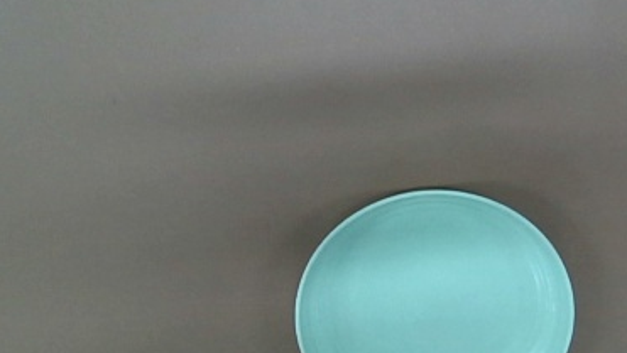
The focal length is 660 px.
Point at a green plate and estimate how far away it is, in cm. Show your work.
Location: (435, 303)
Endpoints: (296, 314), (573, 314)
Apparent size = 573 - 296 = 277 px
True size ≈ 19.6 cm
Depth = focal length × true size / apparent size = 660 × 19.6 / 277 = 46.7 cm
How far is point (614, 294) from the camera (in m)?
0.488
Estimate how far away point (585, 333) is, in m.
0.497
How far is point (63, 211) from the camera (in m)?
0.463
